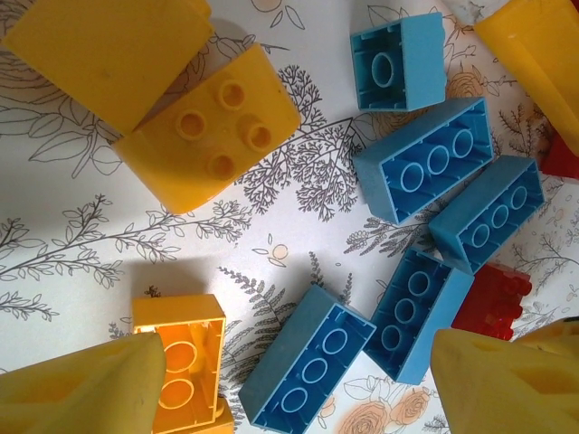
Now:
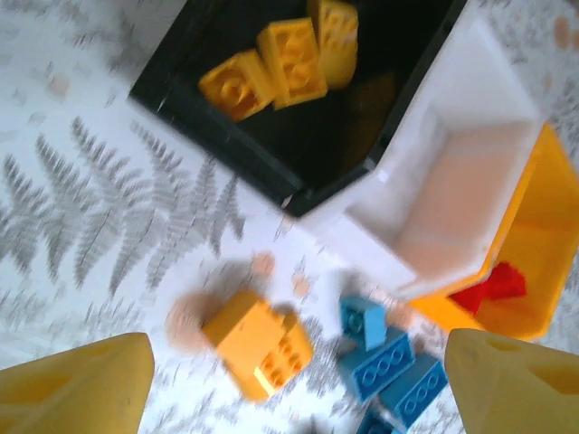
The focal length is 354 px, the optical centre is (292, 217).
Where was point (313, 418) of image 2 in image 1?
[315, 255]
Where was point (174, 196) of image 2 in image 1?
out of view
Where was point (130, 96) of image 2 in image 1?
out of view
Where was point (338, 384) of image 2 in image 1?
[357, 201]
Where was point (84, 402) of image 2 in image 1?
on the gripper
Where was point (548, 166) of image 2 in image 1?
out of view
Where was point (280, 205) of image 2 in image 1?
out of view
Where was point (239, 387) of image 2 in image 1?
[151, 187]
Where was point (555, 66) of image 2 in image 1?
out of view
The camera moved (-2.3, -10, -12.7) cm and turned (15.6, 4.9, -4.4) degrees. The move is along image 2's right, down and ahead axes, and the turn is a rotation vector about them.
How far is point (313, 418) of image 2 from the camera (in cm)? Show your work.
In image 1: (315, 255)
Lens distortion: small
With the camera's turn undone = (315, 255) rotated by (-15.6, -4.9, 4.4) degrees = (278, 358)
Shift in y = 358 − 418 = -60 px
Pixels from centre = 358 − 217 = 141 px
Depth = (focal length × move down − pixels from centre × move ahead) / shift = (354 × (-10) − 141 × (-12.7)) / (-60) = (-3540 − (-1790.7)) / (-60) = -1749.3 / (-60) = 29.2 cm
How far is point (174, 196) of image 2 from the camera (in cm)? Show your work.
In image 1: out of view, so can't triangulate
Depth by eye ≈ 22.0 cm
